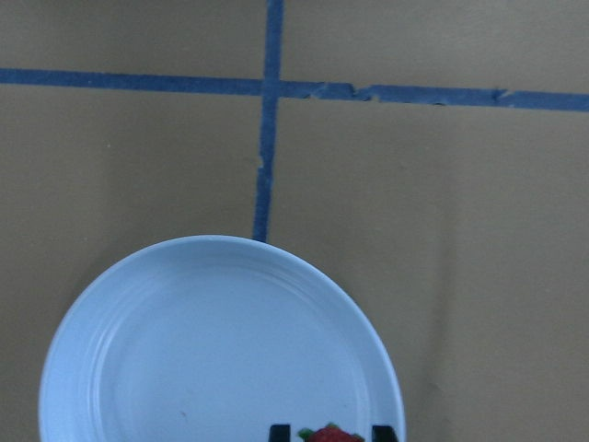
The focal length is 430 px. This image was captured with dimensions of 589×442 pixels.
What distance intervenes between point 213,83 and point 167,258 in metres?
0.106

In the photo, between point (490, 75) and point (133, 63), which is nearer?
point (490, 75)

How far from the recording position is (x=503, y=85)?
23.8 cm

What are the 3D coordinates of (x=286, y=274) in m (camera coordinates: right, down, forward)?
(-0.005, 0.031, 0.235)

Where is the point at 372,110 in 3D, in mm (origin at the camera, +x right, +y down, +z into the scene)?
(44, -62, 244)

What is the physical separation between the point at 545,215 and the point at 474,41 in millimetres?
105

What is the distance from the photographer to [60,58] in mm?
264

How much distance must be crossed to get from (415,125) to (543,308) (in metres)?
0.125

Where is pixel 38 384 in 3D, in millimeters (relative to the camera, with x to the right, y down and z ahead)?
(-162, 104, 267)

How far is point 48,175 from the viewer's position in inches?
10.41

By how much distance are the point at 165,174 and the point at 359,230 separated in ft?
0.396

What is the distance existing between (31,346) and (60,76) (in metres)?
0.170

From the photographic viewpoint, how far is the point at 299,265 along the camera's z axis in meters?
0.225

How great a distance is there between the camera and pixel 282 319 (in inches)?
9.70

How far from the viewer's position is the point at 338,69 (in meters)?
0.246

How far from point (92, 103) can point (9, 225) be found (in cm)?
9.3

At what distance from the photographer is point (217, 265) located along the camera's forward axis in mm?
242

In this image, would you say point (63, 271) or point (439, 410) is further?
point (63, 271)

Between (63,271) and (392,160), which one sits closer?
(392,160)

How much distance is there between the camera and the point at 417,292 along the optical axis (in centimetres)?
24.3

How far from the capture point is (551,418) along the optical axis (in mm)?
237
